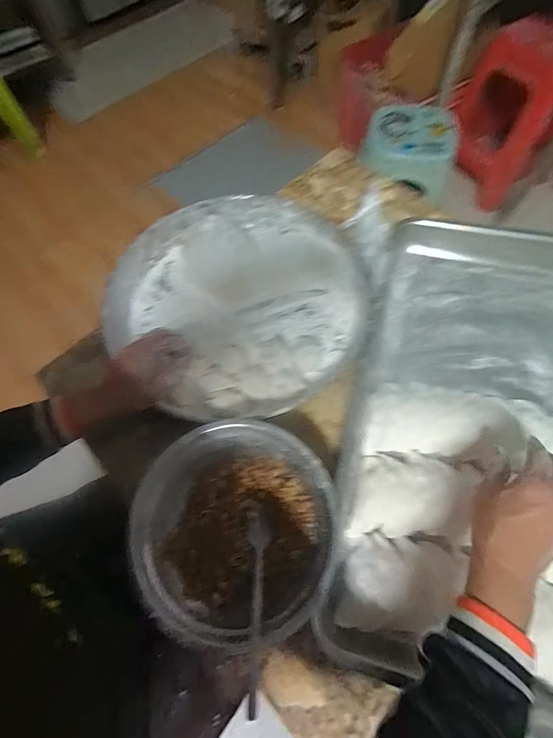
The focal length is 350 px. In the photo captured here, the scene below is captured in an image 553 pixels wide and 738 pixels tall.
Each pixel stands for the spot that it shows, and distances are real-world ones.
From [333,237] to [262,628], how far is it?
0.530 metres

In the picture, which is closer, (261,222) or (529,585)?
(529,585)

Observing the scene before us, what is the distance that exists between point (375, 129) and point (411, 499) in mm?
1087

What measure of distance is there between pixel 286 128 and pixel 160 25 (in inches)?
34.44

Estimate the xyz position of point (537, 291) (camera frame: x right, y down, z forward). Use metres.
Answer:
(0.398, -0.119, 0.528)

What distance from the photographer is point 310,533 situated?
0.404 m

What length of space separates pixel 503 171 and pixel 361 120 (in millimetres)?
535

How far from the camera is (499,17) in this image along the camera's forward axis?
3.767 ft

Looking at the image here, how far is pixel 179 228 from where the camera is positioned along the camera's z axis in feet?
1.968

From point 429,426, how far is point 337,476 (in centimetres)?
13.7

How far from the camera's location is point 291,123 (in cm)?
167.3

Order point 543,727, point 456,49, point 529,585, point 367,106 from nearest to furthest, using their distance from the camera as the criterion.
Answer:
point 529,585 → point 543,727 → point 456,49 → point 367,106

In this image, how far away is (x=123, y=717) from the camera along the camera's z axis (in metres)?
0.347

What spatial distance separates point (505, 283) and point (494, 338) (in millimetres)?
101

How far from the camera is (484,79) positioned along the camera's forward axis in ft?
3.700

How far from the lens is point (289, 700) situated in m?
0.362

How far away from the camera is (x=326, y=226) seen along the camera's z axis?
1.877ft

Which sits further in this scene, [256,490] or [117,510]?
[117,510]

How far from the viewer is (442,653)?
0.884ft

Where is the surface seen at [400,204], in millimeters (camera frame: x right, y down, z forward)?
(223, -296, 622)

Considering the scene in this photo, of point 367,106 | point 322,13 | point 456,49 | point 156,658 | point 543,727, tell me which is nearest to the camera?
point 543,727

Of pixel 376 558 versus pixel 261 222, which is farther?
pixel 261 222

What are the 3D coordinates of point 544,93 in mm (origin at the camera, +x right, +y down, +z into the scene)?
(815, -839, 1052)
